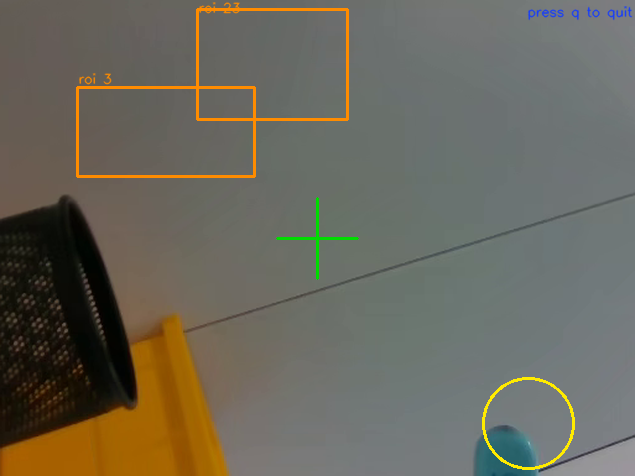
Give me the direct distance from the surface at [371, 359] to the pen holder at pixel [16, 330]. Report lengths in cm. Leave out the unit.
38.6
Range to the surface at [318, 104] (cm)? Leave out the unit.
42.4
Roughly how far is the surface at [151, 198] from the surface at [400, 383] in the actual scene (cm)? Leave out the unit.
30.0
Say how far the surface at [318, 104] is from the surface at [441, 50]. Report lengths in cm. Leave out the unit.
7.6
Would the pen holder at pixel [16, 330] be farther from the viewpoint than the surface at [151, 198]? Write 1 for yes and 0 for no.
0
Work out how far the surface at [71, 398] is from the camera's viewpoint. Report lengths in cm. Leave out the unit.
25.1
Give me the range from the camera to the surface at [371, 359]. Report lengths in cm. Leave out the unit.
59.6
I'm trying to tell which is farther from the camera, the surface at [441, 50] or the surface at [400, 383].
surface at [400, 383]
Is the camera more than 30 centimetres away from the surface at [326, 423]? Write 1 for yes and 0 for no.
1
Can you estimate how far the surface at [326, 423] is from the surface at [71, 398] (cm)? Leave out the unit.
40.7
